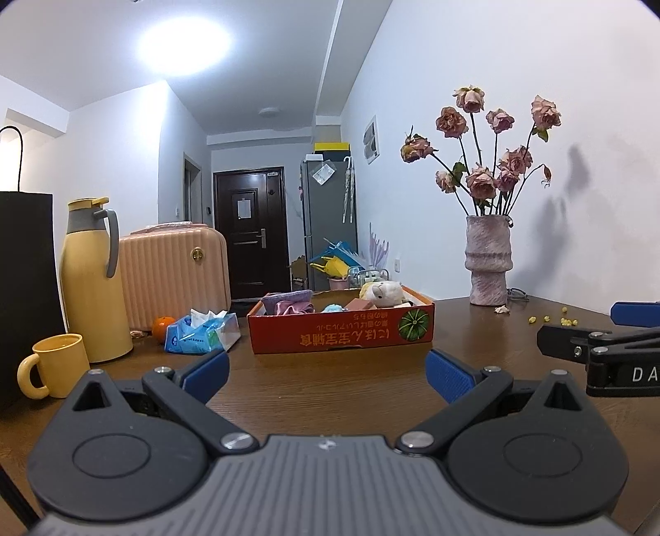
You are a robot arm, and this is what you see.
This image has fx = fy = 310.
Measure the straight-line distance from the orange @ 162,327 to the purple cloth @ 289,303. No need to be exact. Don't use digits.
Twenty-seven centimetres.
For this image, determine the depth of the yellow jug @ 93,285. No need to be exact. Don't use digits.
Forty-three centimetres.
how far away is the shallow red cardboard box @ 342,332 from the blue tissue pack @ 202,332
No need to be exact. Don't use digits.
Twenty-five centimetres.
